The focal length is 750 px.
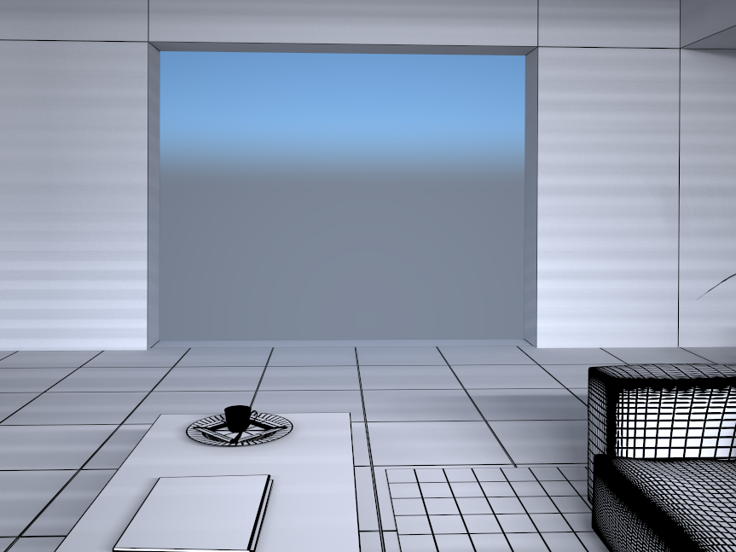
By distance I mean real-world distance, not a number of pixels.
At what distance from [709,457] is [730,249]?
11.8ft

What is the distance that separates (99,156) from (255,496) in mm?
4065

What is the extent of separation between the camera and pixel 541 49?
5389 mm

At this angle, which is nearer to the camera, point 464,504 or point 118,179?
point 464,504

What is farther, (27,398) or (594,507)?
(27,398)

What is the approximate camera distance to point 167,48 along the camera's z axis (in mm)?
5496

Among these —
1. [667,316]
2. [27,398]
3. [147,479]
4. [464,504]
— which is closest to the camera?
[147,479]

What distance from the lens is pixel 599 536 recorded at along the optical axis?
243cm

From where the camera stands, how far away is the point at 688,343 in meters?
5.69

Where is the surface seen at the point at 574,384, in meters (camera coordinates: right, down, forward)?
(1.24, 0.64, 4.61)

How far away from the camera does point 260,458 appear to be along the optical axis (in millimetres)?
2217

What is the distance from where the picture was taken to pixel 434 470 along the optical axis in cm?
321

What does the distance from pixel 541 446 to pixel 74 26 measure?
4.22 meters

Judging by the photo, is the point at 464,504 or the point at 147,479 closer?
the point at 147,479

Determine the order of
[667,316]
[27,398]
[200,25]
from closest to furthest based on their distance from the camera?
[27,398] → [200,25] → [667,316]

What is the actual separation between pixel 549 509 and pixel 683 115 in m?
3.75

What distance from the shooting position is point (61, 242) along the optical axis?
5.39 meters

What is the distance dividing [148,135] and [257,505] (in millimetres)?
4061

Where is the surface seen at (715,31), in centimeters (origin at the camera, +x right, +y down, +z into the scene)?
(234, -164, 492)

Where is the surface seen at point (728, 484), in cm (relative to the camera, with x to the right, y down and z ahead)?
(106, 60, 228)

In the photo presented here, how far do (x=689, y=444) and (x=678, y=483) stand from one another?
28 centimetres

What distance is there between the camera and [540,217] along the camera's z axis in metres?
5.53

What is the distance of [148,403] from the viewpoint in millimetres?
4156
